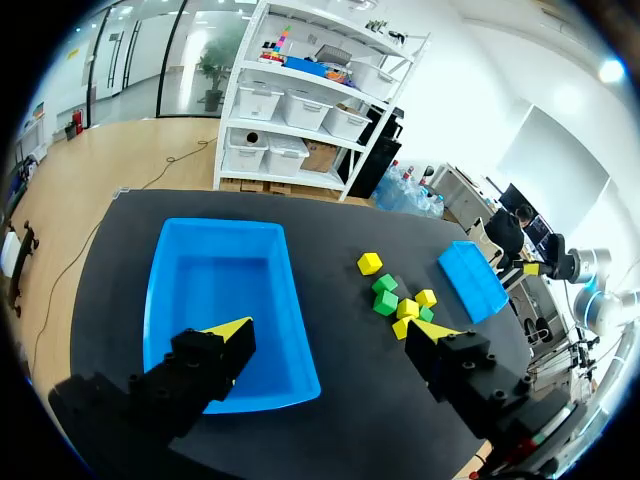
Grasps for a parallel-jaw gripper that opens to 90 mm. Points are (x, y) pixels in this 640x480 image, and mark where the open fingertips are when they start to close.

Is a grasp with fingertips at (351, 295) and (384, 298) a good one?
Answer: No

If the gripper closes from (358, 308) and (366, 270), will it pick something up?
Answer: No

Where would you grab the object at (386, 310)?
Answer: [[363, 303], [398, 295]]

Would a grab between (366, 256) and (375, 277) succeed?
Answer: Yes

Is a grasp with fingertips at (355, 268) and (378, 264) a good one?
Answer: Yes

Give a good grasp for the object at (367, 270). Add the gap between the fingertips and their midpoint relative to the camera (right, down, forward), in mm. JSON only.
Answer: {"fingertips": [[355, 255], [379, 276]], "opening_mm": 62, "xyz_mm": [73, 42, 405]}

